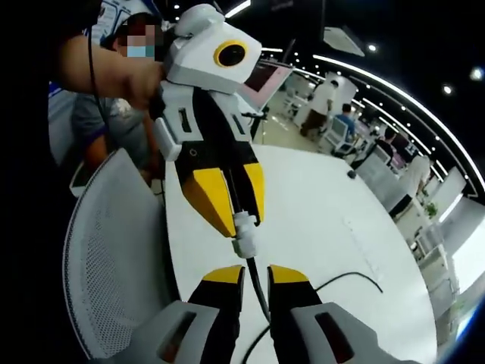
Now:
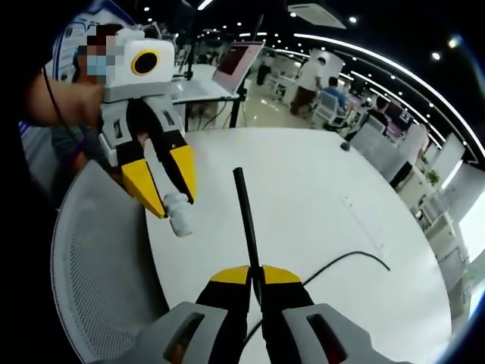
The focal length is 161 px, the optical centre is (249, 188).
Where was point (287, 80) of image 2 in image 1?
[300, 100]
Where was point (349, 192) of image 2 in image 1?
[352, 218]
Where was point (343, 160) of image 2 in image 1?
[349, 187]
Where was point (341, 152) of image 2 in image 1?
[347, 179]
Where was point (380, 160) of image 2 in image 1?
[382, 190]
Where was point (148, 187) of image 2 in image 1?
moved
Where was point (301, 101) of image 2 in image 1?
[312, 124]
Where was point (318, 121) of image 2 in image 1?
[326, 146]
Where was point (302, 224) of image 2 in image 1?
[310, 242]
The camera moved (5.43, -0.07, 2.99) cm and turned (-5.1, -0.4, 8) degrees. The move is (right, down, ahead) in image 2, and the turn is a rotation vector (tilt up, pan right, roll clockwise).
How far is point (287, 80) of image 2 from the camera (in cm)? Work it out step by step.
Same point in image 1: (300, 100)
Lens distortion: too large to triangulate
Depth by eye ≈ 338.9 cm
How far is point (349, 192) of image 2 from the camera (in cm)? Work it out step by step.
Same point in image 1: (352, 218)
Lens distortion: too large to triangulate
Depth by eye ≈ 54.4 cm
